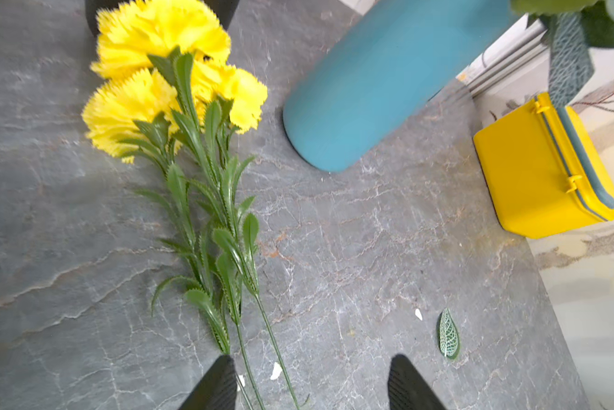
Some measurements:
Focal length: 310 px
[request] Put a dot at the midpoint of the teal vase and the yellow carnation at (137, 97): is the yellow carnation to the dot's right or left?
A: left
B: right
[reply] A: left
[request] Suppose a half-photo thumbnail must exclude the yellow carnation. Which half, left or right, should it show?
A: left
B: right
[reply] B: right
[request] Scanning the image from right to left, would you reach the teal vase after or before the gripper?
A: after
B: before
[reply] B: before
[request] If the items were numbered upward starting from the bottom of the picture, which of the teal vase or the yellow carnation gets the larger number?
A: the yellow carnation
B: the teal vase
[reply] B: the teal vase
